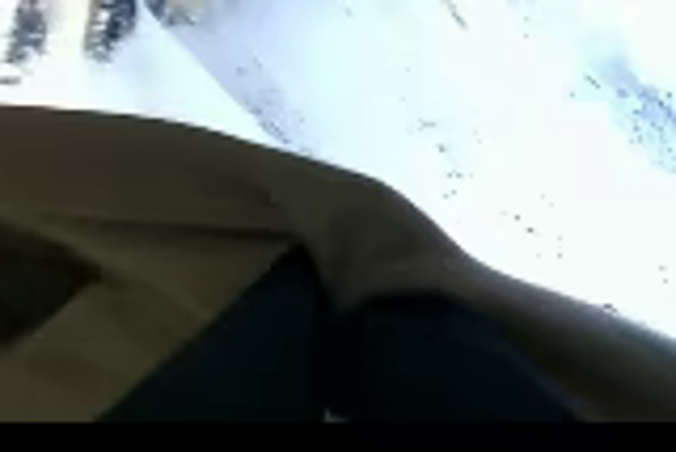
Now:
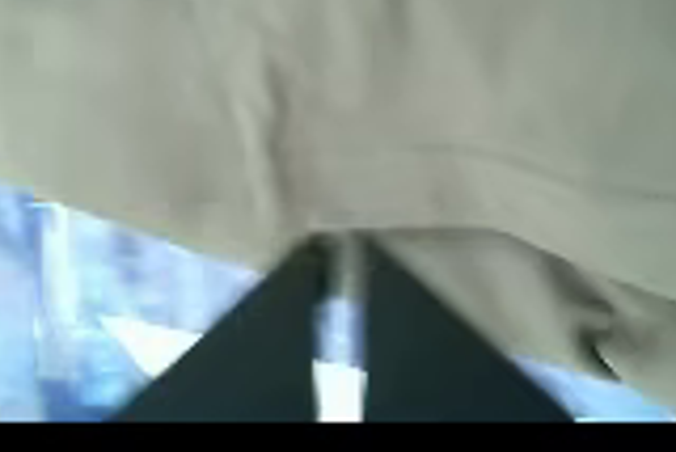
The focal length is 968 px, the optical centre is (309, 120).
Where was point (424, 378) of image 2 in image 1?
on the gripper
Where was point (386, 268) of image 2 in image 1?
on the gripper
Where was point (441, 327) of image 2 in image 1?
on the gripper
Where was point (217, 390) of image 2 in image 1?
on the gripper
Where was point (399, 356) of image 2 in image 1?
on the gripper
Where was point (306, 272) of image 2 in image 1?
on the gripper
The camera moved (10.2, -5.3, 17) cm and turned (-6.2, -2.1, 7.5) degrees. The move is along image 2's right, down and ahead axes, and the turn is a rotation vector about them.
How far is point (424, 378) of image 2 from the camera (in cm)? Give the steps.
Same point in image 1: it moves with the camera, so can't triangulate
Depth ≈ 11.2 cm
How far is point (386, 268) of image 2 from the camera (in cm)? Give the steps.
Same point in image 1: it moves with the camera, so can't triangulate
Depth ≈ 14.8 cm
